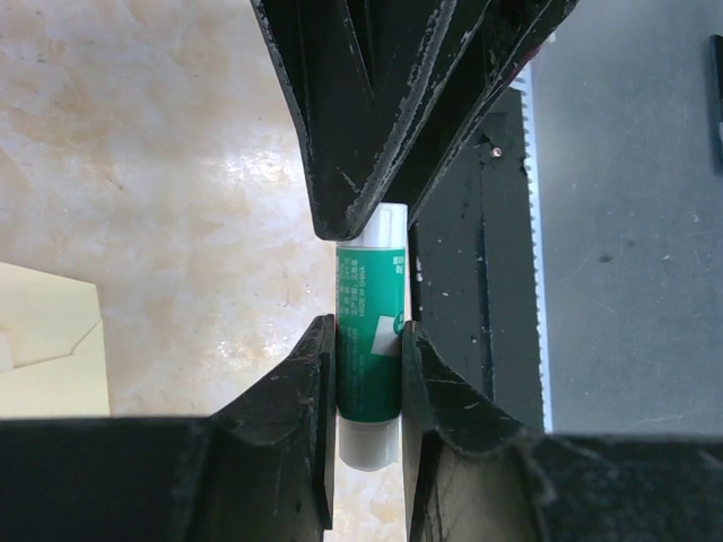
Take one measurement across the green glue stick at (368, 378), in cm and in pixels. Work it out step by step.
True size ≈ 7.1 cm
Edge pixels: (367, 470), (372, 216)
Size in pixels = √((372 - 367)² + (470 - 216)²) = 254 px
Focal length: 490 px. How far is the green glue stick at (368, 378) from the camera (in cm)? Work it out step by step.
Distance from the camera = focal length · true size / size in pixels = 490 · 7.1 / 254 = 13.7 cm
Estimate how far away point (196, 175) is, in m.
0.28
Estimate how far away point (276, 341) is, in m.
0.30
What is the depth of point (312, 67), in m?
0.12
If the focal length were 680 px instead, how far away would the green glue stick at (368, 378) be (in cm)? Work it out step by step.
Distance from the camera = focal length · true size / size in pixels = 680 · 7.1 / 254 = 19.0 cm
